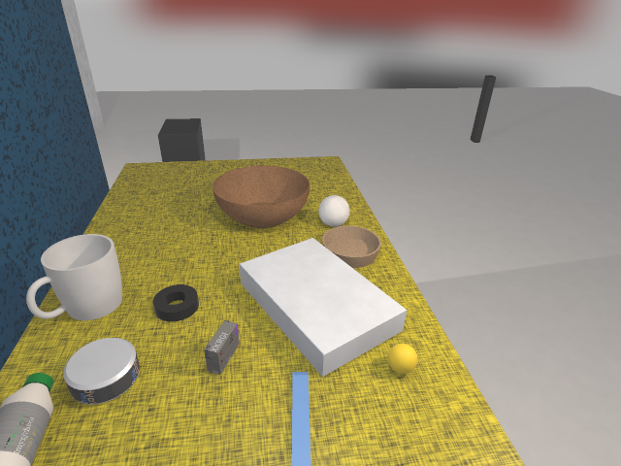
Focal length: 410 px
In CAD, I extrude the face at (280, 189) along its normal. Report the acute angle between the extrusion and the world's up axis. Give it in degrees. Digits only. 52
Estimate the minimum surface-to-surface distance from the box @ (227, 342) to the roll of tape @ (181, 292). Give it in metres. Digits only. 0.084
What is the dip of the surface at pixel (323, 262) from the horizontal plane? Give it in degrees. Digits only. 0
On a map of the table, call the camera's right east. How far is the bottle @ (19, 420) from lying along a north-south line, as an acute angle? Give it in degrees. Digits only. 11
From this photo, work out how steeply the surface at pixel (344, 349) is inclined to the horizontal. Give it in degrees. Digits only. 89
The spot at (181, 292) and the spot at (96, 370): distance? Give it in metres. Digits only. 0.183
